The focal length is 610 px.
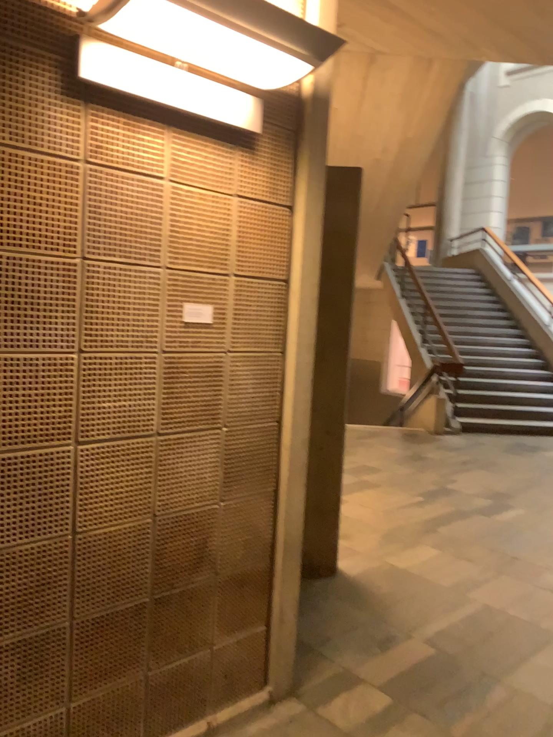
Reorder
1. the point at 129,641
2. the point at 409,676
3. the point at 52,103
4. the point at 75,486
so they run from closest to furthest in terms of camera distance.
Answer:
the point at 52,103, the point at 75,486, the point at 129,641, the point at 409,676

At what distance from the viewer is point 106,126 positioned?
165 centimetres

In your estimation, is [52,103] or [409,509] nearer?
[52,103]

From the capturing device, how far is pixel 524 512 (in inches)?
189

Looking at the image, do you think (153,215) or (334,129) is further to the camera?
(334,129)

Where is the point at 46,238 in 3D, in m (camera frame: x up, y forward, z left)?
(0.33, 1.57, 0.59)

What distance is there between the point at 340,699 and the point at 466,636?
2.74ft

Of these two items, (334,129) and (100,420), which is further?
(334,129)

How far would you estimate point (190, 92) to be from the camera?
5.73ft

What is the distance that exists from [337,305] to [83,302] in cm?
194

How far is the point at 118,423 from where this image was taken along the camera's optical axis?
69.2 inches

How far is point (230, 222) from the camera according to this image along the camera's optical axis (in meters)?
1.96

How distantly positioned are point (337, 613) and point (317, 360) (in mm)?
1277

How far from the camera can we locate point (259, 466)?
85.0 inches

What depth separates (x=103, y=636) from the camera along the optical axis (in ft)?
5.92

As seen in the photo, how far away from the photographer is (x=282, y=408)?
2.19 meters

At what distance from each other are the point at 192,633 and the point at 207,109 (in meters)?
1.66

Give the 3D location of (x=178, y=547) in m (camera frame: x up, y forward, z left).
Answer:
(-0.58, 1.95, 0.32)

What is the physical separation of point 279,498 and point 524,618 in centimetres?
172

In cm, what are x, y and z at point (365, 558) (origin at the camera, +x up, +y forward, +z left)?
(-117, 373, -54)

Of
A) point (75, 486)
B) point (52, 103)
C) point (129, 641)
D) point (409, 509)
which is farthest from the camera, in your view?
point (409, 509)

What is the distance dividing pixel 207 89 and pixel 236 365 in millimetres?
848

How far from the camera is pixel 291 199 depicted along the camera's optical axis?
2.12m
